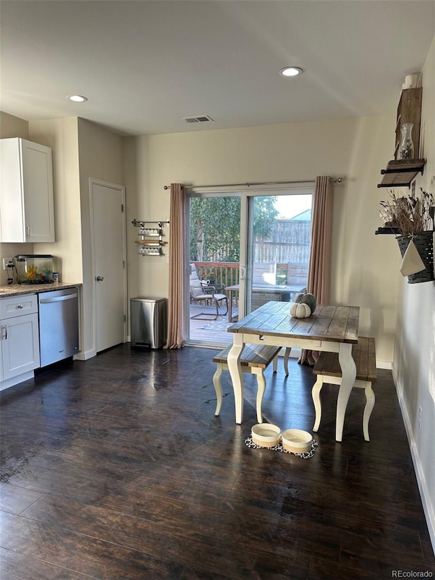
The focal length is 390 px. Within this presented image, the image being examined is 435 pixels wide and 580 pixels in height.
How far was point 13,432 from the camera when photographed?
282cm

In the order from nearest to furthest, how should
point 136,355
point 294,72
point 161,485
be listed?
1. point 161,485
2. point 294,72
3. point 136,355

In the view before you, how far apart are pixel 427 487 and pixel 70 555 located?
1753 mm

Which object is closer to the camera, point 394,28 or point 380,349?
point 394,28

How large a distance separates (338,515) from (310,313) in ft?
5.03

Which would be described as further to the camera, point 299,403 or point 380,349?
point 380,349

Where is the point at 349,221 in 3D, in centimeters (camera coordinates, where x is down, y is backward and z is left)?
(-77, -431, -148)

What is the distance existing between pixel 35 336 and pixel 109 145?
2.52 metres

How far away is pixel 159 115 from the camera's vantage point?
165 inches

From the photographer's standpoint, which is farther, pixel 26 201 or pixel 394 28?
pixel 26 201

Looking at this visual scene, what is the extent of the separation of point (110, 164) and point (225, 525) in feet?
14.1

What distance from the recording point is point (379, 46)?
2.67 meters

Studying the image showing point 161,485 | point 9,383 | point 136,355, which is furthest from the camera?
point 136,355

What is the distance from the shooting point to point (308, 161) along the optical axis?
4.42m

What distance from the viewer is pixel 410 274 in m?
1.97

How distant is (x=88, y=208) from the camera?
451 cm

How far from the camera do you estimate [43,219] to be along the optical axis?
4.32 metres

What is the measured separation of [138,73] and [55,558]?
3.26 metres

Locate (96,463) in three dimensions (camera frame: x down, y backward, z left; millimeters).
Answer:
(1091, -2428, 764)

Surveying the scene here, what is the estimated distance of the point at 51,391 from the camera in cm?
358

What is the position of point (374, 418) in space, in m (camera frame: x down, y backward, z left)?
(1.02, -3.06, -1.25)

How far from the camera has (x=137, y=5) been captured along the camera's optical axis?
221 centimetres

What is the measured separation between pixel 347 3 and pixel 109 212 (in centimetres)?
351
